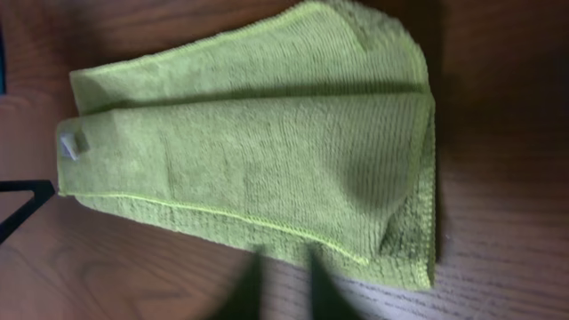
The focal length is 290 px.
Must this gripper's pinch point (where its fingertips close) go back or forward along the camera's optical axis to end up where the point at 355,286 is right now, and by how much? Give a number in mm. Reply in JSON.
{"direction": "back", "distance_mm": 31}

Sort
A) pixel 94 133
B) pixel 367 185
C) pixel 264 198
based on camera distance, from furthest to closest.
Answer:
1. pixel 94 133
2. pixel 264 198
3. pixel 367 185

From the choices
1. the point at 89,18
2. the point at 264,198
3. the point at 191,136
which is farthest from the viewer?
the point at 89,18

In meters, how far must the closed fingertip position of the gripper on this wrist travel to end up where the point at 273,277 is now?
0.097

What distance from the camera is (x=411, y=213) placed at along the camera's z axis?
0.411ft

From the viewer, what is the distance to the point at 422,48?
0.397ft

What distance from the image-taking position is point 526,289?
0.367 ft

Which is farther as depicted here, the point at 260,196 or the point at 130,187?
the point at 130,187

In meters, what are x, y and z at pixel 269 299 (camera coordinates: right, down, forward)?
(-0.008, 0.091, 0.186)

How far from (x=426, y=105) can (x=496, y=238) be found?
0.062m

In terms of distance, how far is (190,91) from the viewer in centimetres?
20.0

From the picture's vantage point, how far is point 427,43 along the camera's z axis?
12.0 centimetres

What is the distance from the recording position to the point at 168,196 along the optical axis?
0.206 m

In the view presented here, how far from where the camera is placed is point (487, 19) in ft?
0.353

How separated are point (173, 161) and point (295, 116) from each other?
10.3 centimetres

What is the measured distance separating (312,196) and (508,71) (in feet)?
0.298

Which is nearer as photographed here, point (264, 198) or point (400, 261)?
point (400, 261)

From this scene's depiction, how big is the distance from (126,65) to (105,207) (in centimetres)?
12.9

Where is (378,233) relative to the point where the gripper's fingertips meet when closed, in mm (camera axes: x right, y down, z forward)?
(42, -3, 29)

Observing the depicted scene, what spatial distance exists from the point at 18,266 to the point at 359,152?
653mm

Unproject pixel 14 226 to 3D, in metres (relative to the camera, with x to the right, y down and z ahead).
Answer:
(-0.235, 0.059, 0.252)

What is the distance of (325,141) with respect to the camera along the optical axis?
4.81 inches

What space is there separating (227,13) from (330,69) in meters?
0.080

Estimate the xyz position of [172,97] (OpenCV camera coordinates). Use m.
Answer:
(-0.079, -0.045, 0.209)

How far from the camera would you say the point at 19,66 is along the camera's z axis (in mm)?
373

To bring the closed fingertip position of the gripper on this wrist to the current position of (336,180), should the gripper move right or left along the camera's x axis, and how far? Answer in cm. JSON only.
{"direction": "right", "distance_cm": 2.3}

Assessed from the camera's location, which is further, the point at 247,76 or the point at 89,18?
the point at 89,18
